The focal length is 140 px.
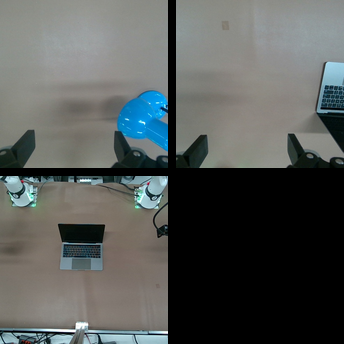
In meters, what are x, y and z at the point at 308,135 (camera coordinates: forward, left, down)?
(0.597, -0.215, 0.228)

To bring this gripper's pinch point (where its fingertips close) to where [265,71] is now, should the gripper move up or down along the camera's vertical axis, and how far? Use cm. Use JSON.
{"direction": "up", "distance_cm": 11.1}

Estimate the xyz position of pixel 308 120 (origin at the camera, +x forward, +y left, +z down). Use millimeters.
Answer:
(579, -208, 154)

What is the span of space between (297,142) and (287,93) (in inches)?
16.75

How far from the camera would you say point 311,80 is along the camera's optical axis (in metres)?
0.537

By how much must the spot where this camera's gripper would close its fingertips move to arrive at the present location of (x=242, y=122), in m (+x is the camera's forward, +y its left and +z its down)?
(0.403, 0.057, 0.100)

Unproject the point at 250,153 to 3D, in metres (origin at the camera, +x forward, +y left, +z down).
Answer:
(0.605, 0.042, 0.315)

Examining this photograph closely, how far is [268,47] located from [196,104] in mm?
363

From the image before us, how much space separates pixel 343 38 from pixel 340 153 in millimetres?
510

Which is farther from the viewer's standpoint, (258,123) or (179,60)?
(258,123)

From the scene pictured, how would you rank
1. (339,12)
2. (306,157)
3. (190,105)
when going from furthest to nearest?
(190,105) → (339,12) → (306,157)

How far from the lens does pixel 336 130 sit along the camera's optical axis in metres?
0.481

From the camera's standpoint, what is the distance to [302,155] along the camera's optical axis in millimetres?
107

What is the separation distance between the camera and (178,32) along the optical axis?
1.544 ft

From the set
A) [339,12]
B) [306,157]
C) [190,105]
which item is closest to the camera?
[306,157]

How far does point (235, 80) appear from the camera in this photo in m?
0.522

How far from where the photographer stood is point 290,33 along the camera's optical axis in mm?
491

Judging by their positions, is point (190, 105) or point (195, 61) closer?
point (195, 61)

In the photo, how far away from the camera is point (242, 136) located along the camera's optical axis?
0.582 meters

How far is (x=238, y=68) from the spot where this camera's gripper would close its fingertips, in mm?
375

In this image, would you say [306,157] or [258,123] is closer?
[306,157]

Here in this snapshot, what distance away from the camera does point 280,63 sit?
20.26 inches

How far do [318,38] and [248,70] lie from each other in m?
0.281

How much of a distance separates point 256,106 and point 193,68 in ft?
0.930

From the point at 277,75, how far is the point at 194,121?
0.393 metres

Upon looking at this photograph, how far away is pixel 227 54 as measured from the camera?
497 millimetres

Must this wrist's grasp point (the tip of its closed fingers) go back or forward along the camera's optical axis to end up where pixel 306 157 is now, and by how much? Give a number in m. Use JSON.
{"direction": "back", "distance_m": 0.061}
